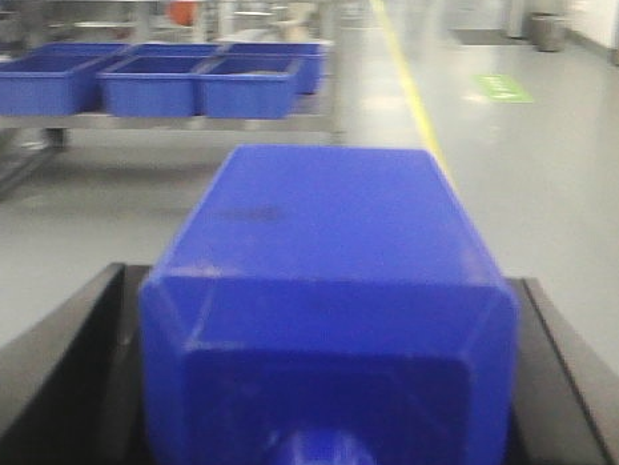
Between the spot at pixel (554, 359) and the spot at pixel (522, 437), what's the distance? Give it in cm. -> 1.8 centimetres
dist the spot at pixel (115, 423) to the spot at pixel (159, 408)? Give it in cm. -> 1.1 centimetres
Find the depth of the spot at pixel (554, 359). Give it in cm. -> 9.2 centimetres
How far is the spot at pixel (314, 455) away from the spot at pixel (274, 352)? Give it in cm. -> 1.2 centimetres
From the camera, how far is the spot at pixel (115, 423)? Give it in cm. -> 8.7 centimetres
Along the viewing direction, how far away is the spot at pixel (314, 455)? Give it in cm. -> 7.5 centimetres
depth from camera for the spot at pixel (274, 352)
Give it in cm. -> 7.2 centimetres
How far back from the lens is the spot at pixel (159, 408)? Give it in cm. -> 8.0 centimetres
